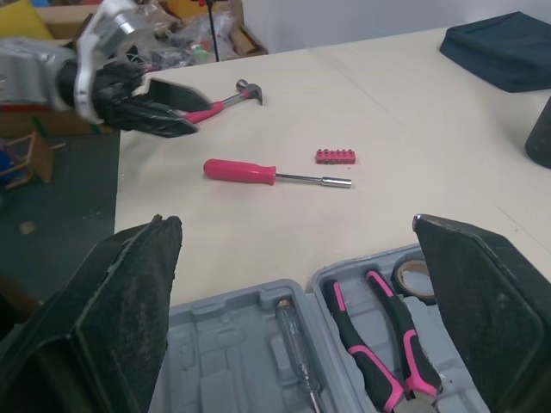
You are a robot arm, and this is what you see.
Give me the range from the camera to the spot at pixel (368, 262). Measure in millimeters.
286 millimeters.
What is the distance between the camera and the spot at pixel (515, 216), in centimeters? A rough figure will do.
33 centimeters.
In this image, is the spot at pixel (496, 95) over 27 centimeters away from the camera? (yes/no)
Yes.
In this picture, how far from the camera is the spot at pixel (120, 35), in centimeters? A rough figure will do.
30 centimeters.
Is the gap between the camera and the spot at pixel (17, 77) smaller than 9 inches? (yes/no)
No.
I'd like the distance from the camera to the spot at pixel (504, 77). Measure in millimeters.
538 millimeters.
